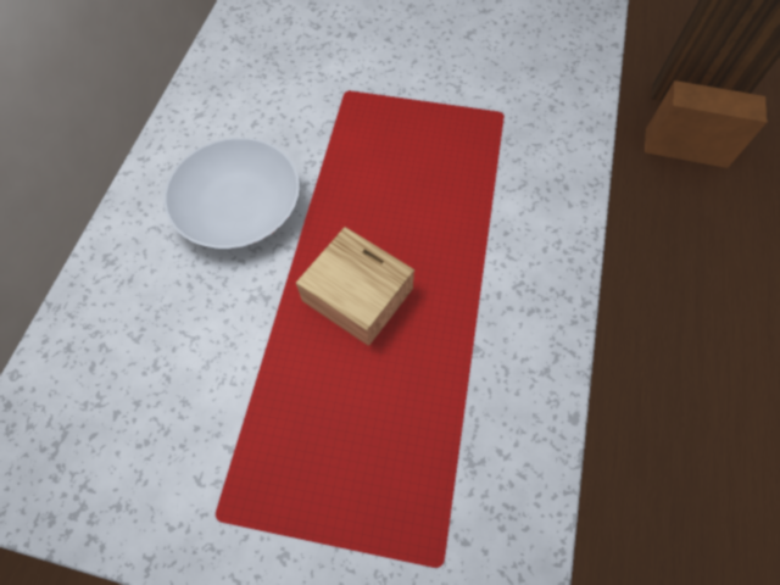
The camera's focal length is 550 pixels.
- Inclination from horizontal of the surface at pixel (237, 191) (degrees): 0
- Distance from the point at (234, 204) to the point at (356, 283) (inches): 8
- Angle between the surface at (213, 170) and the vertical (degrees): 51
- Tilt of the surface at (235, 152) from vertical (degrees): 40
